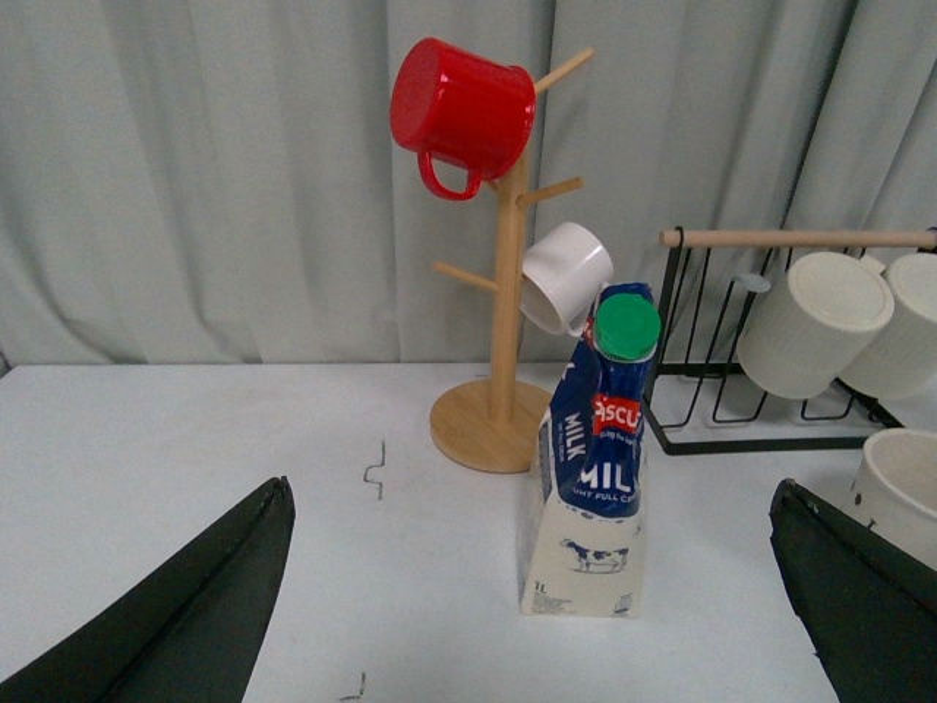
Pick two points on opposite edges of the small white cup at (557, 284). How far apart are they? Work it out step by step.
Actual span ≈ 8.5 cm
Opposite edges: (535, 323), (587, 232)
Span in pixels = √((587 - 535)² + (323 - 232)²) = 105 px
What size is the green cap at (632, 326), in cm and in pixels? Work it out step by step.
Actual span ≈ 3.0 cm
Opposite edges: (594, 321), (659, 331)
Span in pixels = √((659 - 594)² + (331 - 321)²) = 66 px
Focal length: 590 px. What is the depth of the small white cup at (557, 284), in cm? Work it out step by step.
Distance = focal length × actual span / span in pixels = 590 × 8.5 / 105 = 47.8 cm
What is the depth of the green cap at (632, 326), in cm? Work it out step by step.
Distance = focal length × actual span / span in pixels = 590 × 3.0 / 66 = 26.8 cm
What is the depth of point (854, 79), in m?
0.46
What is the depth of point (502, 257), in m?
0.43
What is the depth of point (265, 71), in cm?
43.1
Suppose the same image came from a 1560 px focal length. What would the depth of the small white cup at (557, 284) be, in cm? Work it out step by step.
Distance = focal length × actual span / span in pixels = 1560 × 8.5 / 105 = 126.3 cm
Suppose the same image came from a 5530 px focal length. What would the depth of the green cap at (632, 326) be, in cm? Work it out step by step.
Distance = focal length × actual span / span in pixels = 5530 × 3.0 / 66 = 251.4 cm
